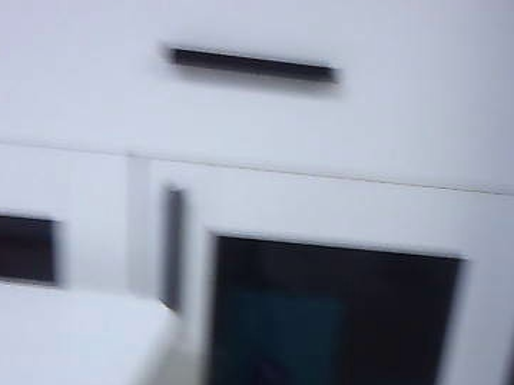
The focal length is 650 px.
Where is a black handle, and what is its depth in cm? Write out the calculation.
Position in the image: (182, 56)
Edges: (167, 55), (335, 75)
Apparent size = √((335 − 167)² + (75 − 55)²) = 169 px
True size ≈ 14.7 cm
Depth = focal length × true size ÷ apparent size = 650 × 14.7 ÷ 169 = 56.5 cm
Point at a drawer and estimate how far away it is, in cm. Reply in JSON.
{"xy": [46, 30], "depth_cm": 56.9}
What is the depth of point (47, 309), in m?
0.550
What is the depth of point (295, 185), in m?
0.627
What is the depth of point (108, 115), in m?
0.598
